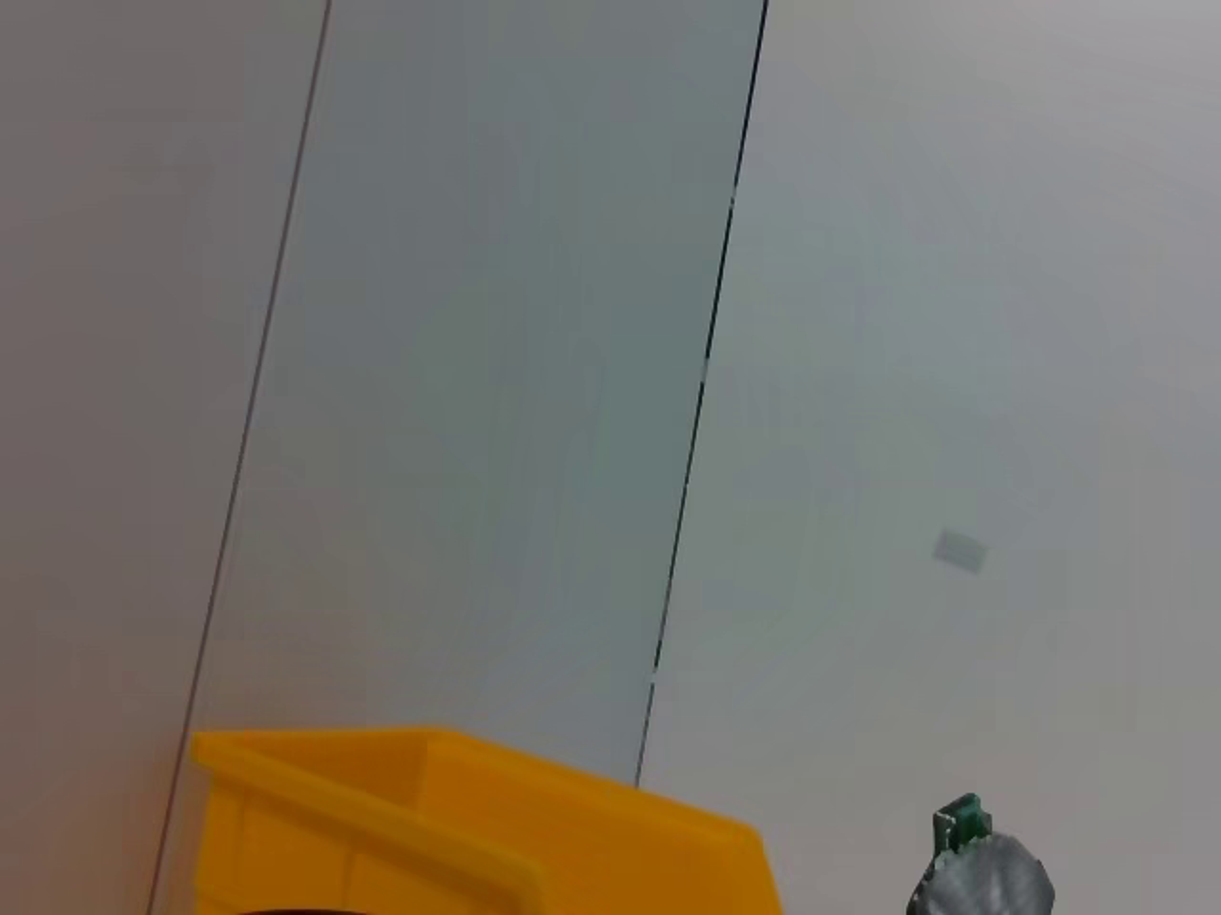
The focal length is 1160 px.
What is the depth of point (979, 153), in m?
0.782
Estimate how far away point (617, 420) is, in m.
0.756
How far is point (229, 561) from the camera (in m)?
0.502
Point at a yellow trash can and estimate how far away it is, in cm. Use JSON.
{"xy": [353, 820], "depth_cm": 41.2}
